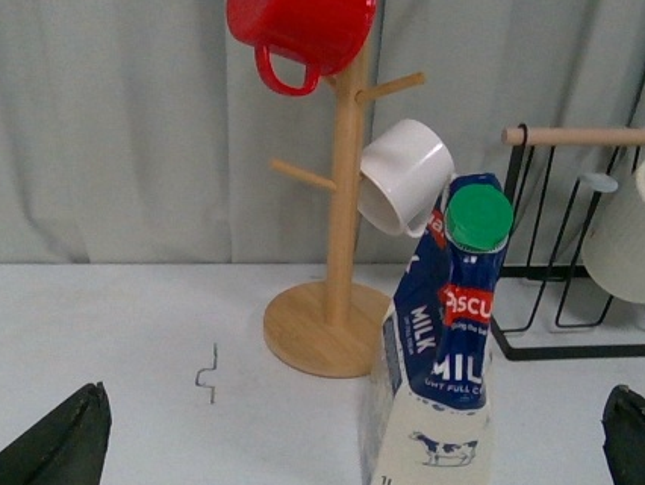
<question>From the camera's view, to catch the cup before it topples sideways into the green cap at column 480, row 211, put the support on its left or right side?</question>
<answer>Right</answer>
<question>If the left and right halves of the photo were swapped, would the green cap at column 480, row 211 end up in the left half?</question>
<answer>Yes</answer>
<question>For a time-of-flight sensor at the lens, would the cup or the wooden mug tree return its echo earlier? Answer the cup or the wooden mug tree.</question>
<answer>The cup</answer>
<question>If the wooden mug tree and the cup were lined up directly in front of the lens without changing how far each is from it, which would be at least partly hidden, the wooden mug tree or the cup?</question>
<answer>The wooden mug tree</answer>
